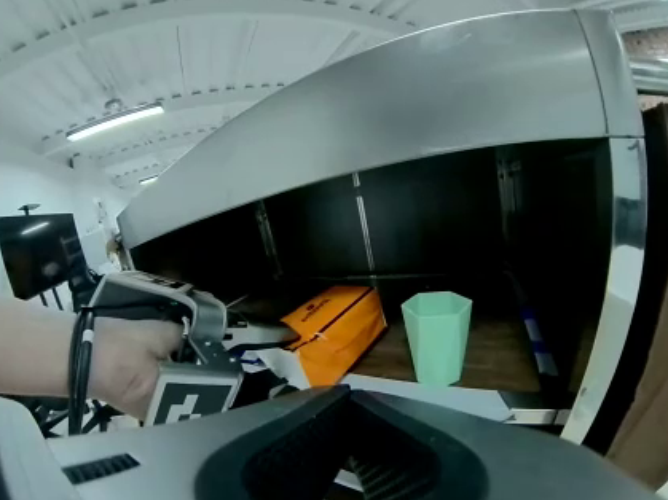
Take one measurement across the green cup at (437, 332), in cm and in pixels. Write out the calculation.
Physical size ≈ 10.6 cm
Opposite edges: (437, 292), (437, 386)
Size in the image = 386 − 292 = 94 px
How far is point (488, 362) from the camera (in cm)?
26.2
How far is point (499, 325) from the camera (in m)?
0.33
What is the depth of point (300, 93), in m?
0.14
